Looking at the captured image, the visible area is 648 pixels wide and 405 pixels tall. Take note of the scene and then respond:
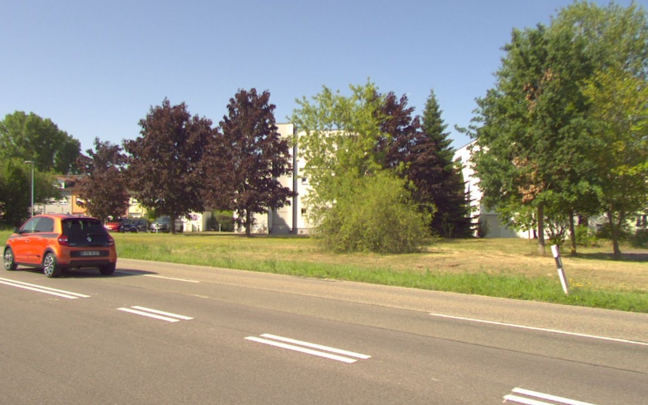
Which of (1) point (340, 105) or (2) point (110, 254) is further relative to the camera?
(1) point (340, 105)

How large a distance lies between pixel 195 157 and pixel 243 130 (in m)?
7.26

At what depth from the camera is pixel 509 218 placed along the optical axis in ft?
137

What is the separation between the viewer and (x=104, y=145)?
172 ft

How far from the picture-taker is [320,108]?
29224 mm

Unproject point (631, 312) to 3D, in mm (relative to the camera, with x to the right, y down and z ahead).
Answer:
(5326, 1860, 9250)

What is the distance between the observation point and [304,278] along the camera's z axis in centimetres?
1363

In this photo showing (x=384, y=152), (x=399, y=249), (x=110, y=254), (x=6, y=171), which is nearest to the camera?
(x=110, y=254)

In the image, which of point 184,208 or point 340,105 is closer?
point 340,105

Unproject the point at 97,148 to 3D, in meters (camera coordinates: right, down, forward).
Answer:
(-24.31, -5.62, 52.18)

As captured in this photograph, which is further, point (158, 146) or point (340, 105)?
point (158, 146)

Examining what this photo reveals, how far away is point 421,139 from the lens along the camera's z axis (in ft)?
122

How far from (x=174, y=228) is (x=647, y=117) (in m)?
31.5

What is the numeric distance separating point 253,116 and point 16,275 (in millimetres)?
24289

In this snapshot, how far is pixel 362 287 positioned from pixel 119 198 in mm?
40833

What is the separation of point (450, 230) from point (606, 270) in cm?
2446

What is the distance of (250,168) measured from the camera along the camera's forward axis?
31.6 meters

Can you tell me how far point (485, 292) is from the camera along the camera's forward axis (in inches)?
428

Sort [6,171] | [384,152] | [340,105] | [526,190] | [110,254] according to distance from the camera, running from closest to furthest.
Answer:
[110,254]
[526,190]
[340,105]
[384,152]
[6,171]

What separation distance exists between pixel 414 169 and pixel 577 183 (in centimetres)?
1659

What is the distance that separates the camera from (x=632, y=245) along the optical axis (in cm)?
3681

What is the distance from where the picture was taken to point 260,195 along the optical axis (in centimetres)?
3183

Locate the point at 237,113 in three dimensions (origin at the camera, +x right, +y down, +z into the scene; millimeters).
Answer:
(-5991, -5945, 34350)
